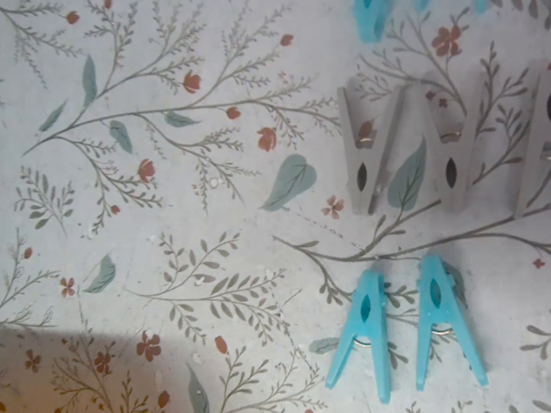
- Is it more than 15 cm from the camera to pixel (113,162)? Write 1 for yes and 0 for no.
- 1
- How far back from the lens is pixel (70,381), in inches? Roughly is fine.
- about 11 in
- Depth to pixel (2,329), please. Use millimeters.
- about 297 mm
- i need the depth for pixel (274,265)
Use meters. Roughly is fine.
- about 0.21 m
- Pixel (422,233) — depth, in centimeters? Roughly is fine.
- about 17 cm
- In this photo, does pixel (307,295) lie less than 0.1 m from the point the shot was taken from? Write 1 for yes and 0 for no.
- 0
